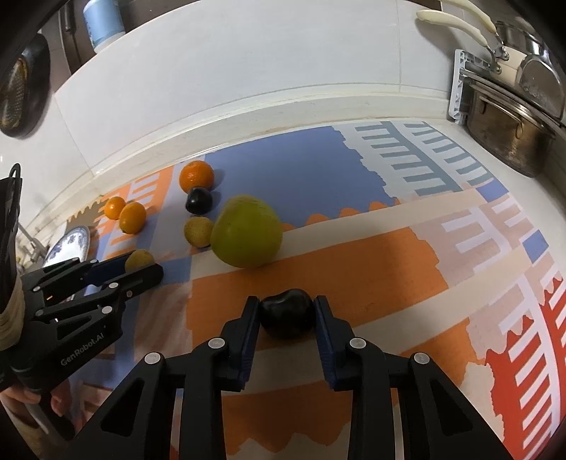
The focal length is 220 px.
Prompt: I want to know how far the glossy dark plum at (287, 313) is from the camera. Give it in millimetres. Answer in JSON.
Response: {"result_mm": 105}

Prompt: From the camera's point of view, which is nearer: pixel (448, 314) or pixel (121, 112)? Answer in JSON.
Response: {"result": "pixel (448, 314)"}

Prompt: Is pixel (398, 192) less than 80 mm away from where the picture was taken? Answer in JSON.
Response: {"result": false}

